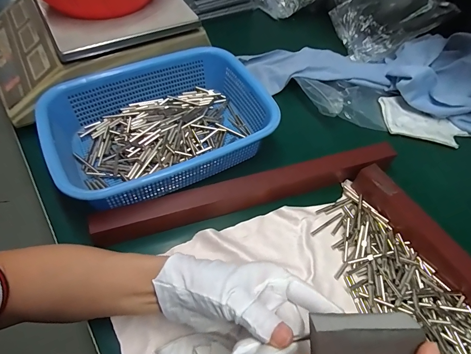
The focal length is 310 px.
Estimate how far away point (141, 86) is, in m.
0.400
